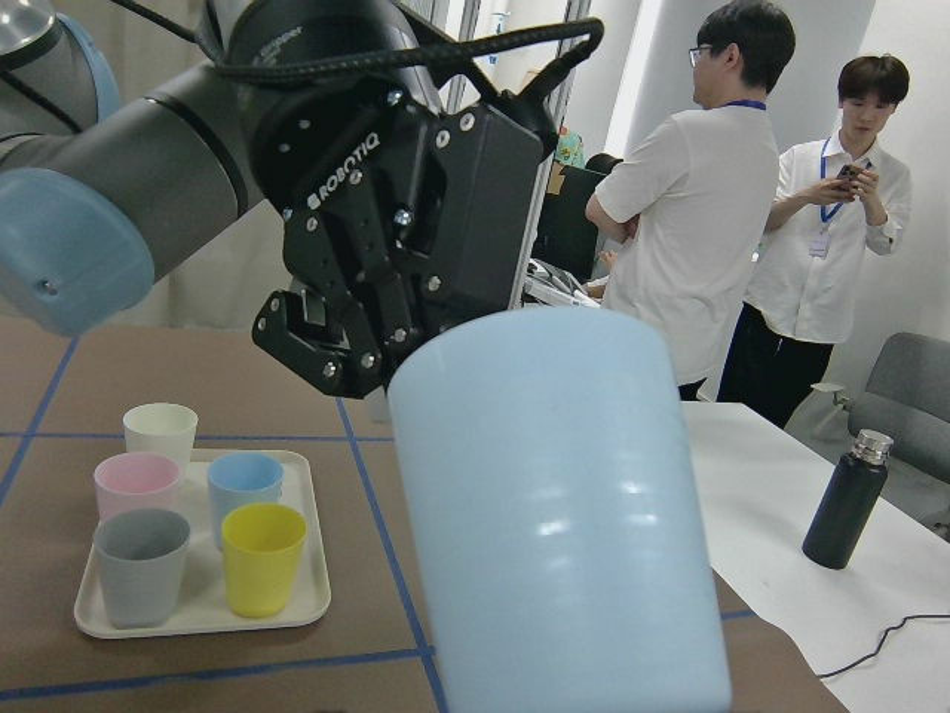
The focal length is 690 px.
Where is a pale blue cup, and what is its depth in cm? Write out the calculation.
Position in the image: (542, 449)
Opposite edges: (417, 547), (696, 496)
Span in pixels = √((696 − 417)² + (547 − 496)²) = 284 px
Real span ≈ 6.5 cm
Depth = focal length × real span / span in pixels = 690 × 6.5 / 284 = 15.8 cm
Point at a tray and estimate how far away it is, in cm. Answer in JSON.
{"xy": [202, 612], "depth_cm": 62.8}
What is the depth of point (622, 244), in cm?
177.9
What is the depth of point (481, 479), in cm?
14.8
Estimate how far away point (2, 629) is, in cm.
56.9
